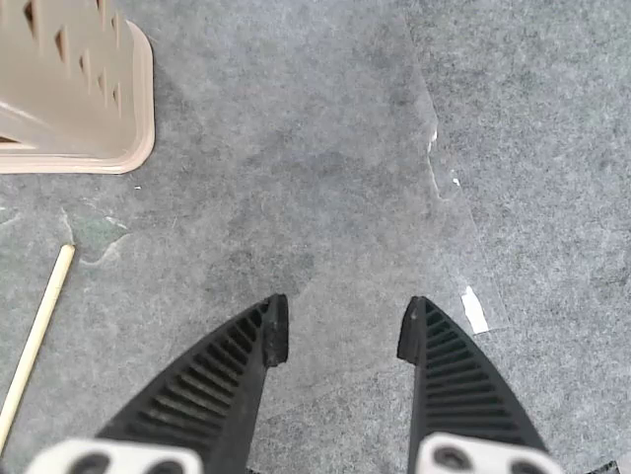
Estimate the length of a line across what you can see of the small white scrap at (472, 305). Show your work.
Physical size ≈ 2.5 cm
Edges: (466, 288), (481, 332)
Apparent size = √((481 - 466)² + (332 - 288)²) = 46 px
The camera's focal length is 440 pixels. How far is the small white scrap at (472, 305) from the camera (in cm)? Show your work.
Depth = focal length × physical size / apparent size = 440 × 2.5 / 46 = 23.9 cm
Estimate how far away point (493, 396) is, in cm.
9.0
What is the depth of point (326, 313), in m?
0.230
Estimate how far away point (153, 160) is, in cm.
22.0
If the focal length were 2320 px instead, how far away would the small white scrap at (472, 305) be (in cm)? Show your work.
Depth = focal length × physical size / apparent size = 2320 × 2.5 / 46 = 126.1 cm
